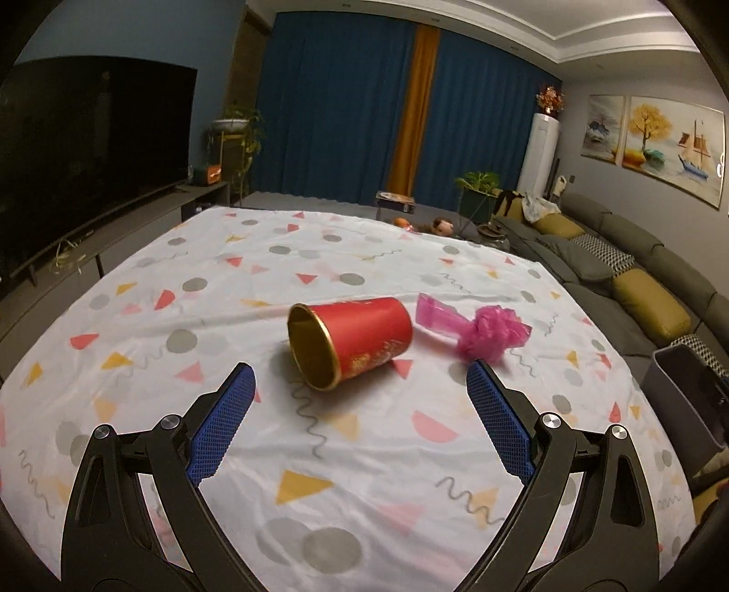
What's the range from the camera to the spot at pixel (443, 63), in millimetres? 2290 millimetres
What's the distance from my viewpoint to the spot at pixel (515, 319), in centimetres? 25.1 centimetres
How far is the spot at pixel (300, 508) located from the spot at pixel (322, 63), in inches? 138.5 inches
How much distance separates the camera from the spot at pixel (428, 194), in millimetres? 3120 millimetres
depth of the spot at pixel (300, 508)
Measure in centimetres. 12.1 centimetres
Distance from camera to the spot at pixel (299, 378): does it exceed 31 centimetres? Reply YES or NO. NO
